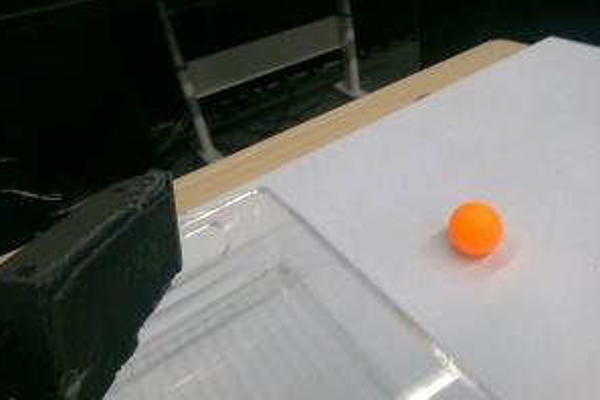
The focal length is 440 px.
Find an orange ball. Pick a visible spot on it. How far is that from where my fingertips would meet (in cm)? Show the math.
Where the fingertips would meet: at (390, 186), depth ~ 11.4 cm
Orange ball: at (477, 221), depth ~ 32.2 cm
Forward = object depth - fingertip depth = 32.2 - 11.4 = 20.8 cm
Right of the fingertips ~ 8.2 cm
Down from the fingertips ~ 3.9 cm
Straight-line distance = sqrt(forward**2 + right**2 + down**2) = sqrt(20.8**2 + 8.2**2 + 3.9**2) = 22.7 cm
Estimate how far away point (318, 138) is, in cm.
55.7
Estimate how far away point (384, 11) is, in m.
2.611
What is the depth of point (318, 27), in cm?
208.9
